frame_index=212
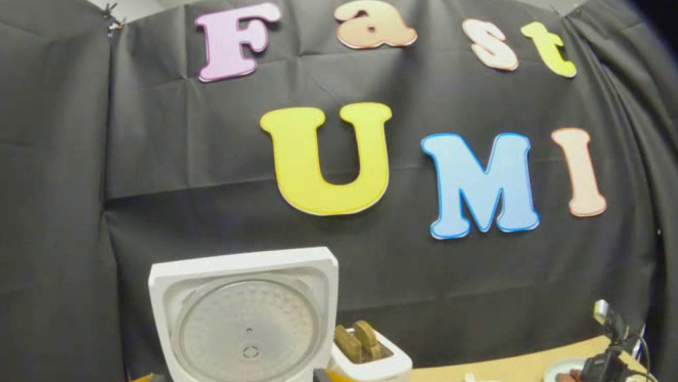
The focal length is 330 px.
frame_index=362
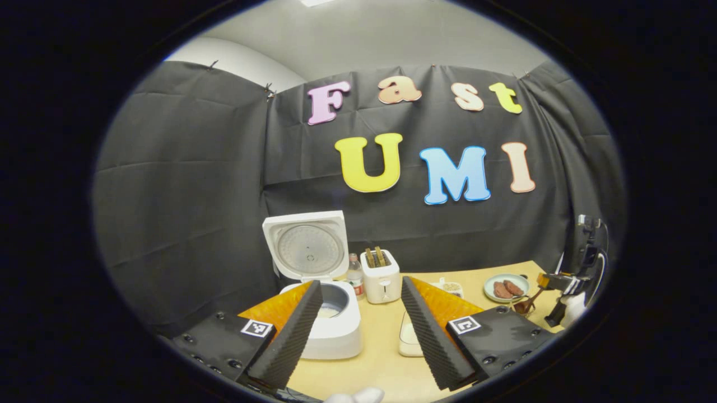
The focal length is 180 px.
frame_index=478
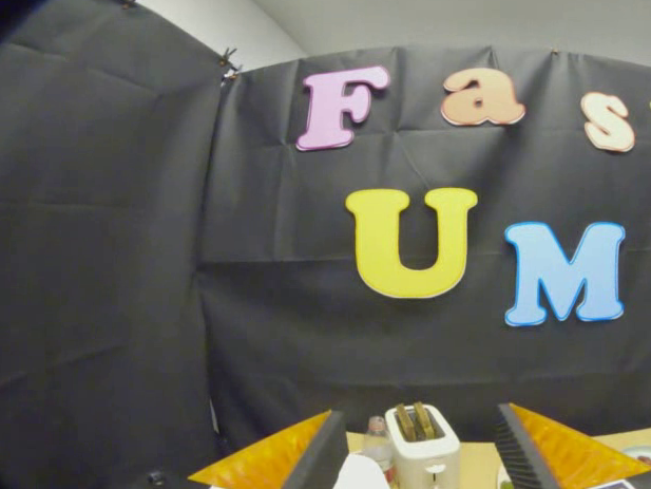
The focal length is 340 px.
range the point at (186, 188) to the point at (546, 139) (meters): 1.156
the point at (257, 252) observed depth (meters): 1.069
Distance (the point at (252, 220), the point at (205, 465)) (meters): 0.984
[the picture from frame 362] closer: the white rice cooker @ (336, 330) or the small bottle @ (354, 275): white rice cooker
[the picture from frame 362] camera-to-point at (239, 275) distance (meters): 0.775
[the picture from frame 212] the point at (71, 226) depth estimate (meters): 0.664
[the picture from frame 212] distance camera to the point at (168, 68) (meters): 0.935
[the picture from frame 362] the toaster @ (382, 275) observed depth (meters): 0.597
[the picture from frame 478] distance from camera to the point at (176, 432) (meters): 0.860
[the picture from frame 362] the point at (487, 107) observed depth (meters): 0.704
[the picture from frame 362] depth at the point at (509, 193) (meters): 0.730
